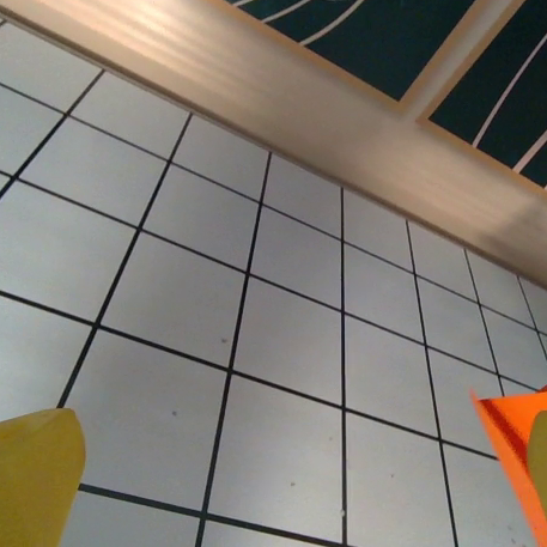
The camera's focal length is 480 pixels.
(1) Do we move right or left to line up with the bright orange paper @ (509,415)? Answer in a sentence.
Solution: In the photo, the bright orange paper is found to the right of the gripper.
(2) Tell me whether the jaws would still fall short of the bright orange paper once pushed 260 mm along their axis. True or false?
Solution: False
